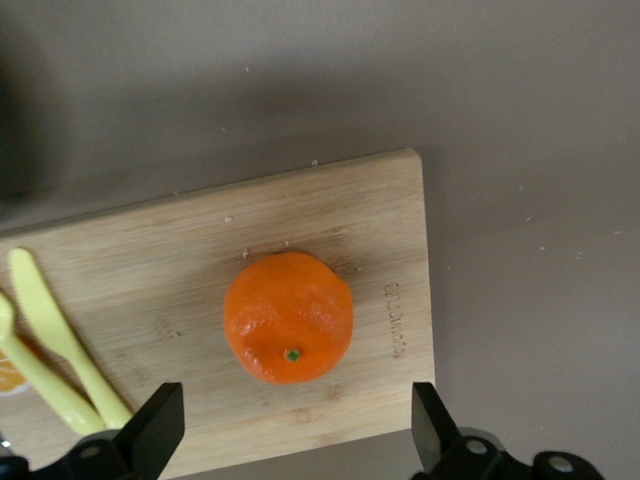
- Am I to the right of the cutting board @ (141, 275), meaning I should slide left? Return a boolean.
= True
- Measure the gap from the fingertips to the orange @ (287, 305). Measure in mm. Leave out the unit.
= 44
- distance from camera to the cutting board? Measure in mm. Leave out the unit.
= 233
